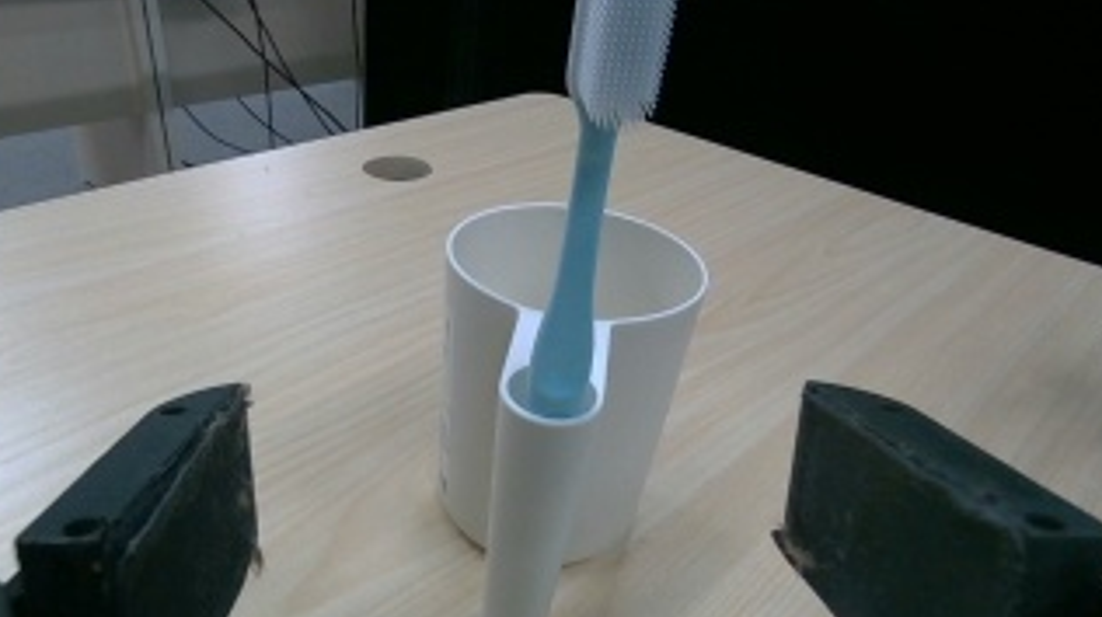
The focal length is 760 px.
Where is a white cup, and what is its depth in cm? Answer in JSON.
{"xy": [542, 475], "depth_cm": 16.2}
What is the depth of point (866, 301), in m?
0.410
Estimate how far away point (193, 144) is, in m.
1.575
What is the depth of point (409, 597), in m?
0.234
